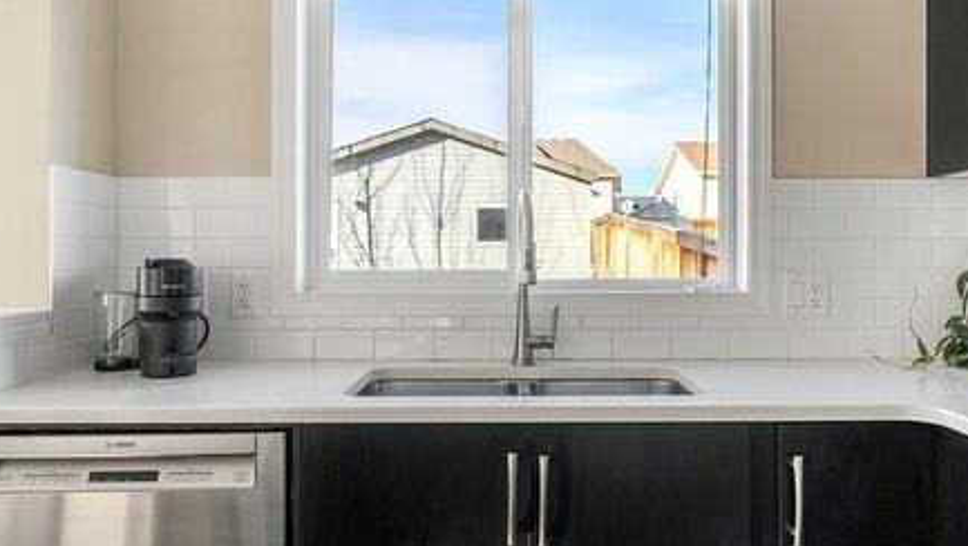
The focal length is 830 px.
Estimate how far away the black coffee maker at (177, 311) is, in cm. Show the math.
Opposite edges: (165, 258), (178, 377)
True span ≈ 28.2 cm
Span in the image = √((178 − 165)² + (377 − 258)²) = 120 px
Distance = focal length × true span / span in the image = 830 × 28.2 / 120 = 195.1 cm
